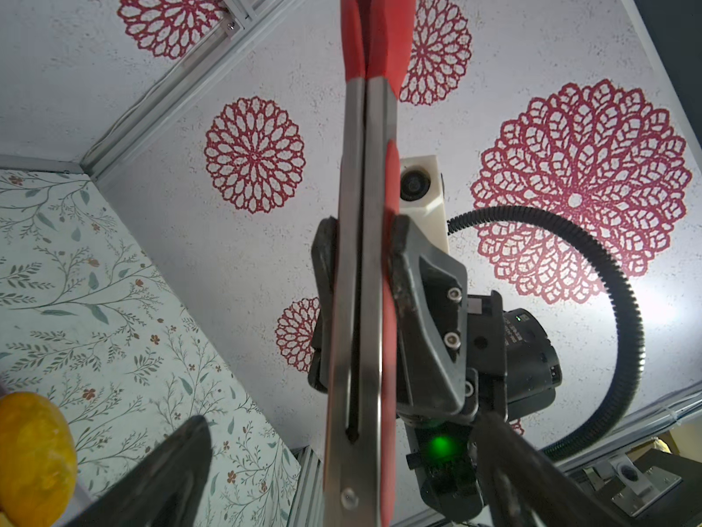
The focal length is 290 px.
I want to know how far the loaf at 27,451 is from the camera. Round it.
About 26 cm

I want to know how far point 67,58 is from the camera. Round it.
About 40 cm

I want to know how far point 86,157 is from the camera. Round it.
About 58 cm

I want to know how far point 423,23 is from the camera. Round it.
About 52 cm

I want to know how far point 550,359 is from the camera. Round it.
About 20 cm

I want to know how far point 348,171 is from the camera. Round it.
About 10 cm

